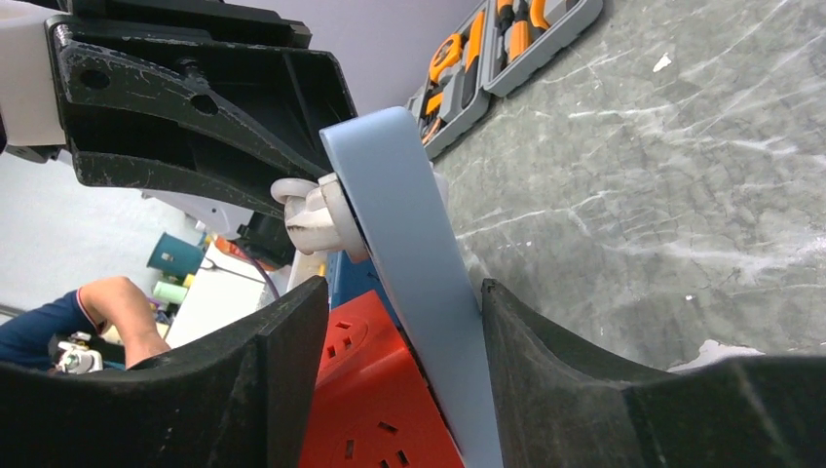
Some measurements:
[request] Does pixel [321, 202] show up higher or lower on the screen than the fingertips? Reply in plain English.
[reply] Pixel [321, 202] is higher in the picture.
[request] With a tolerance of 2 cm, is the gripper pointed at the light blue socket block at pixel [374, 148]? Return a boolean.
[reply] false
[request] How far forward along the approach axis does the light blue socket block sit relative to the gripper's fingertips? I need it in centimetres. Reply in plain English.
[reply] 1.6 cm in the pointing direction.
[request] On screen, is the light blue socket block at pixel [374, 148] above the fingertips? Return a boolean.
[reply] True.
